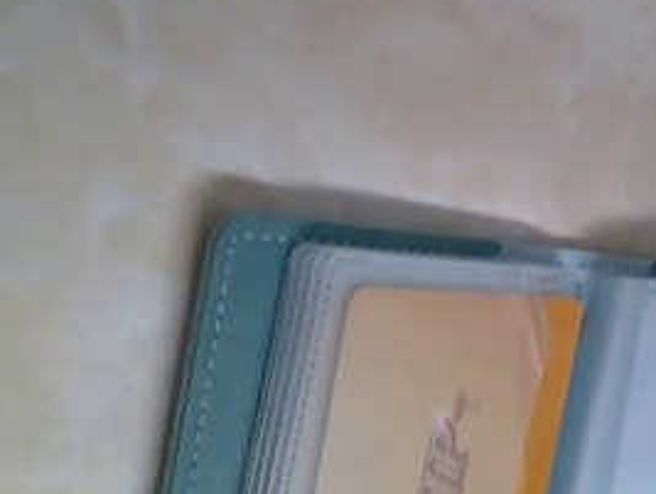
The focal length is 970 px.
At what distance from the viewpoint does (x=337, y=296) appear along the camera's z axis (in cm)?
15.3

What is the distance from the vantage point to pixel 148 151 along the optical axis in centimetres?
14.3

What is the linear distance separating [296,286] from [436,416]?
36 millimetres

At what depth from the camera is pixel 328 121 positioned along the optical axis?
0.157 metres

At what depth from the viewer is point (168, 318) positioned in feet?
0.494

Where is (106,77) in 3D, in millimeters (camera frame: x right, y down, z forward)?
(-31, -24, 138)

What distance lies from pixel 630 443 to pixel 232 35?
0.115m

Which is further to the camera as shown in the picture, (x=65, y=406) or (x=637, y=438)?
(x=637, y=438)

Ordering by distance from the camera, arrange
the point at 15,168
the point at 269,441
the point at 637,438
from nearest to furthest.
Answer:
the point at 15,168 → the point at 269,441 → the point at 637,438

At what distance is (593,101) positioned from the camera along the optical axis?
18.8cm

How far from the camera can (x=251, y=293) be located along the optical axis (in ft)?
0.500

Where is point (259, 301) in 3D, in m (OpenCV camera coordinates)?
(-0.010, 0.008, 0.153)

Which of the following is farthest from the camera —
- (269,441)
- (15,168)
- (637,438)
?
(637,438)

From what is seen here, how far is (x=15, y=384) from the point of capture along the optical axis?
14.1cm

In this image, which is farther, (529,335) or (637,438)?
(637,438)

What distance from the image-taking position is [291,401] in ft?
0.503

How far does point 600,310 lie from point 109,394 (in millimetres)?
95

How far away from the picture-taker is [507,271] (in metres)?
0.172

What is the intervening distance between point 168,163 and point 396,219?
0.142 ft

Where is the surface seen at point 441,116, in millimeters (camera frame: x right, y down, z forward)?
(20, -23, 169)

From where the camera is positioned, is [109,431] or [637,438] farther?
[637,438]

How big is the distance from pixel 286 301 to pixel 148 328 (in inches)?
0.83
